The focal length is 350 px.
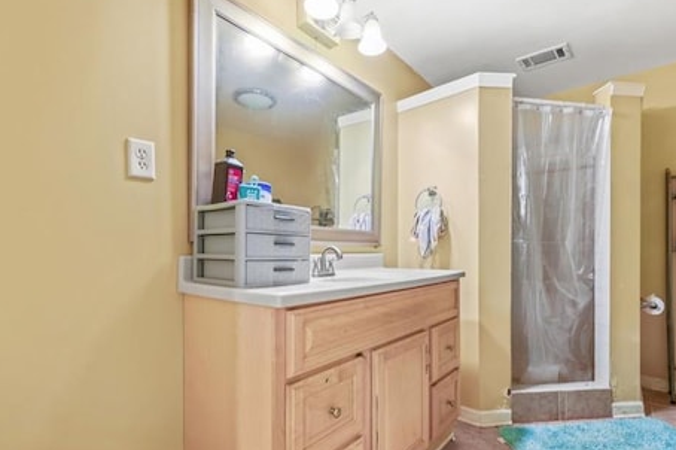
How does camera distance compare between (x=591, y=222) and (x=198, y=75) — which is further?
(x=591, y=222)

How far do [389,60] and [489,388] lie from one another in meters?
2.01

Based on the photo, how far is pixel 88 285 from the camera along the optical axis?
1004 mm

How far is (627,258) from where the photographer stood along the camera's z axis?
74.7 inches

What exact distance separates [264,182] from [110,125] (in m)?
0.47

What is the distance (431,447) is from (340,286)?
3.06ft

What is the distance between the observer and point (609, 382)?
182cm

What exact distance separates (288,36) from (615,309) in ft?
7.34

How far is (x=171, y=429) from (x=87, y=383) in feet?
1.00

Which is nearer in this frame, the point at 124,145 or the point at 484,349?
the point at 124,145

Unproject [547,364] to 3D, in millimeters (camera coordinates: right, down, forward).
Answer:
(1271, 844, 1974)

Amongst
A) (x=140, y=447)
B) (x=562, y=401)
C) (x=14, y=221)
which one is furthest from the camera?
(x=562, y=401)

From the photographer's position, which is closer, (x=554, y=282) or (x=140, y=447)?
(x=140, y=447)

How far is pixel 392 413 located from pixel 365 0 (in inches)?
74.8

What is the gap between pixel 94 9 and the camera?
3.51ft

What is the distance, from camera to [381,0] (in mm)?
1836

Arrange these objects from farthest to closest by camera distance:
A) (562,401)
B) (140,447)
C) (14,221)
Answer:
(562,401) > (140,447) > (14,221)

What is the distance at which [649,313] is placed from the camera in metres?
2.04

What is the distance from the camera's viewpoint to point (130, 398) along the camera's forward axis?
106 centimetres

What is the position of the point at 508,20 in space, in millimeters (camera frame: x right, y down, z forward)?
(938, -1104, 1924)

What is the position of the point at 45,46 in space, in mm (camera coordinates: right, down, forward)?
(-721, -438, 980)

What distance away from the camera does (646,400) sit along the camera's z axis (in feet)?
6.54

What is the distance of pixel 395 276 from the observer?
1.41m
